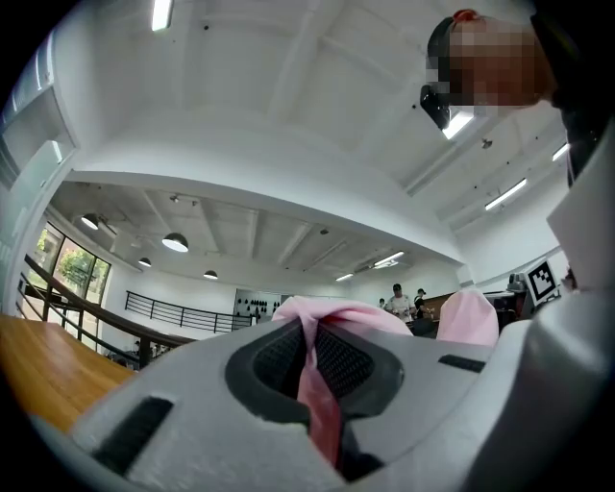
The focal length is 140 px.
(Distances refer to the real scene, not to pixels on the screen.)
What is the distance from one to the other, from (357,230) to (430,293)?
5.110 metres

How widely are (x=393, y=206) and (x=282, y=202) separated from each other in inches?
75.49

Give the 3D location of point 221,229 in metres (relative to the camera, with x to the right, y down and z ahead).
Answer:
(-3.004, -0.578, 4.615)

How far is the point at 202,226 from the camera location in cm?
420.6

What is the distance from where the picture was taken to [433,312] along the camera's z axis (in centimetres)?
366.7

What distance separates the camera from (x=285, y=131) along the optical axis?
6.347 ft

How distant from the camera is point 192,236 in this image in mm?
4716

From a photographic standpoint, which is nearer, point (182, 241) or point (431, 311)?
point (182, 241)

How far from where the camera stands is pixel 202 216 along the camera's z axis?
146.68 inches

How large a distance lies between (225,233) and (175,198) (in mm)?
2753

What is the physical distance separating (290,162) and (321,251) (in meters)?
4.563

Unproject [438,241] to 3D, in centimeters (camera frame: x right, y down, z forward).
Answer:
(288.0, -8.8, 253.7)

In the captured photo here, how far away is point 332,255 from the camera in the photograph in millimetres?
5834

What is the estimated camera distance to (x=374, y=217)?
177.1cm

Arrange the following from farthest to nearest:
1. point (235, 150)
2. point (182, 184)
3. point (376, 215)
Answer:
point (376, 215) → point (235, 150) → point (182, 184)

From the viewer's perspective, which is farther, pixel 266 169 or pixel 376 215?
pixel 376 215

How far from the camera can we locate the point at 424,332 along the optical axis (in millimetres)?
1204
